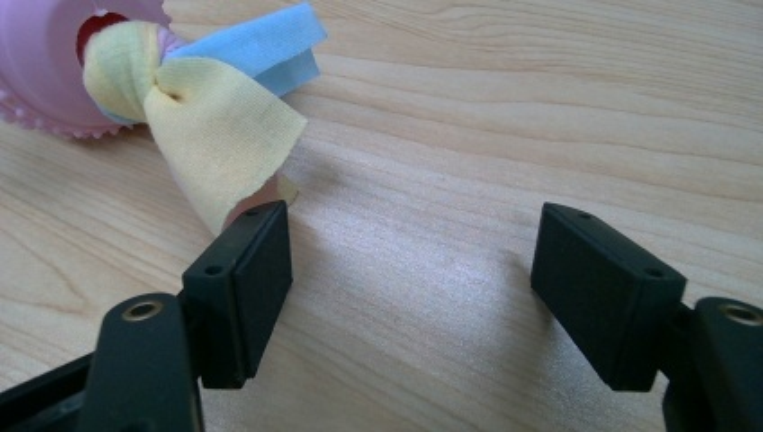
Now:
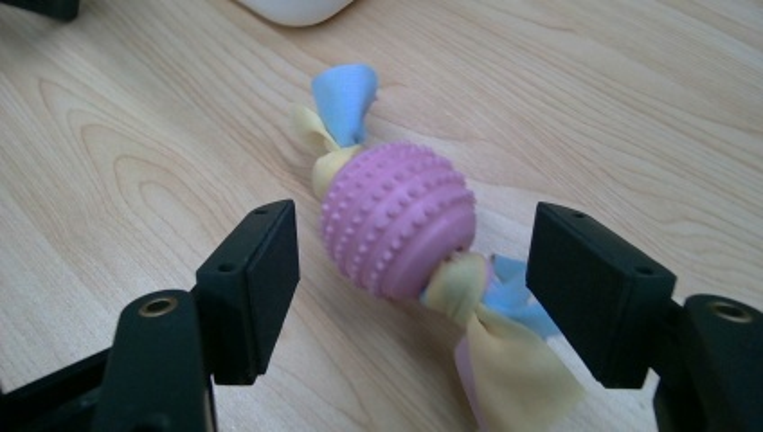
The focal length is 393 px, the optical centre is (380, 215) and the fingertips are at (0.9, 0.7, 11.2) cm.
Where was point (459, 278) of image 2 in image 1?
[114, 48]
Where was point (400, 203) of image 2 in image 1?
out of view
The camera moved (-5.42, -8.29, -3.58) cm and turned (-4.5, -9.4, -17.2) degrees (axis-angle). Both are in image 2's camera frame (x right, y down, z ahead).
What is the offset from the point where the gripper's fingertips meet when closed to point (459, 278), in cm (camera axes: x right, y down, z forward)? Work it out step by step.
Match in image 1: (114, 48)
Lens distortion: small
With the camera's turn undone = (114, 48) rotated by (4.5, 9.4, 17.2) degrees = (251, -34)
Parallax in y = -34 - 278 = -312 px
Pixels from centre = -34 - 215 = -249 px
Depth = (focal length * move down - pixels from centre * move ahead) / parallax = (393 * (-8.29) - (-249) * (-3.58)) / (-312) = (-3257.97 - 891.42) / (-312) = -4149.39 / (-312) = 13.3 cm
Right of the camera = (x - centre x) * depth / focal length = (459 - 380) * 13.3 / 393 = 2.7 cm
Down from the camera = (y - centre y) * depth / focal length = (278 - 215) * 13.3 / 393 = 2.1 cm
From the fingertips = (right, down, depth) - fingertips = (2.7, 2.1, 13.3) - (0.9, 0.7, 11.2) = (1.8, 1.4, 2.1) cm
Is that point where the fingertips would close? no
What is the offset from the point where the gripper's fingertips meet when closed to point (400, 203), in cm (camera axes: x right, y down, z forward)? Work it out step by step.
Match in image 1: out of view, so can't triangulate
Depth by eye ~ 12.0 cm
Right of the camera = (x - centre x) * depth / focal length = (400 - 380) * 12.0 / 393 = 0.6 cm
Down from the camera = (y - centre y) * depth / focal length = (203 - 215) * 12.0 / 393 = -0.4 cm
From the fingertips = (right, down, depth) - fingertips = (0.6, -0.4, 12.0) - (0.9, 0.7, 11.2) = (-0.3, -1.1, 0.8) cm
Is that point where the fingertips would close? maybe
